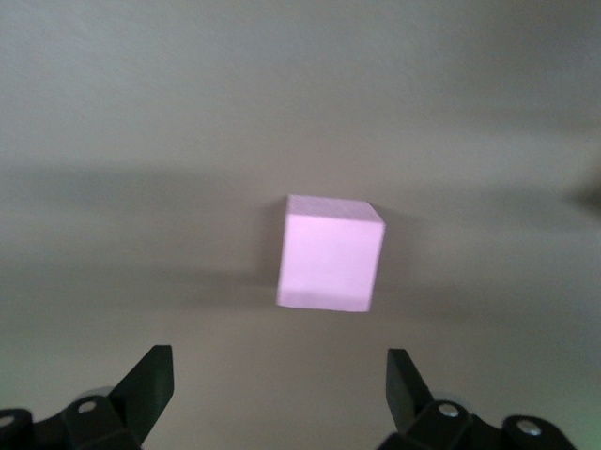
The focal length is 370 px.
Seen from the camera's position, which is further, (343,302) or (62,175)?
(62,175)

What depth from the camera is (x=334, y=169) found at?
26.9 centimetres

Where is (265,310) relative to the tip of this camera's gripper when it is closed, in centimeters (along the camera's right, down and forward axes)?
(-2.2, 0.6, 13.9)

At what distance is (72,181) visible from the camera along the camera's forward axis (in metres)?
0.270

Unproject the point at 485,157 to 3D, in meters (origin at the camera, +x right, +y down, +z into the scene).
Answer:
(0.135, -0.053, 0.268)

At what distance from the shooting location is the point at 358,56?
0.246m

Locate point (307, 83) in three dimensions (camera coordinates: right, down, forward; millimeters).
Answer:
(3, -100, 251)

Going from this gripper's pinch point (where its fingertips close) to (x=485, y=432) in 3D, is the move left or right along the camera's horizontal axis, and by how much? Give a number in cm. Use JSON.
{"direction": "right", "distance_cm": 6.2}

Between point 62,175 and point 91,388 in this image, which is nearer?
point 62,175

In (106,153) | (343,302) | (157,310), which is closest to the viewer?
(343,302)

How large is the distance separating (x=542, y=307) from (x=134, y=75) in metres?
0.367

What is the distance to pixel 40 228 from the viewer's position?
0.281 m

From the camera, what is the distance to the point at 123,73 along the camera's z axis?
248 mm

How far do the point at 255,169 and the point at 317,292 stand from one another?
0.335 ft

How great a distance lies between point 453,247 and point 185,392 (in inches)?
10.47

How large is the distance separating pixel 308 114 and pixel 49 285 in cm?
25.0

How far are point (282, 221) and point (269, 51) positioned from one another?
120mm

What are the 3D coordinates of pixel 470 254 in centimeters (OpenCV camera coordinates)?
(13.4, 2.1, 29.1)

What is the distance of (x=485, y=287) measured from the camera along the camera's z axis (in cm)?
30.0

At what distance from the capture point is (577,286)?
301 mm

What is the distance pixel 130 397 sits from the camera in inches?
4.51

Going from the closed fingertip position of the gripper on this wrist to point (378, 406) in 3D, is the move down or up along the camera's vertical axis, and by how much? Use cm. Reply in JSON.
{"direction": "down", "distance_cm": 10.2}

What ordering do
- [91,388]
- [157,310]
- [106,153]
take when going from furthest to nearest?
[91,388]
[157,310]
[106,153]

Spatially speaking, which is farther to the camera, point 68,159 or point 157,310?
point 157,310

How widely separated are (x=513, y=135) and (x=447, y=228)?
81 millimetres

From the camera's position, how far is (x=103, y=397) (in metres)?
0.110

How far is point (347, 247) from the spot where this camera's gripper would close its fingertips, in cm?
8.8
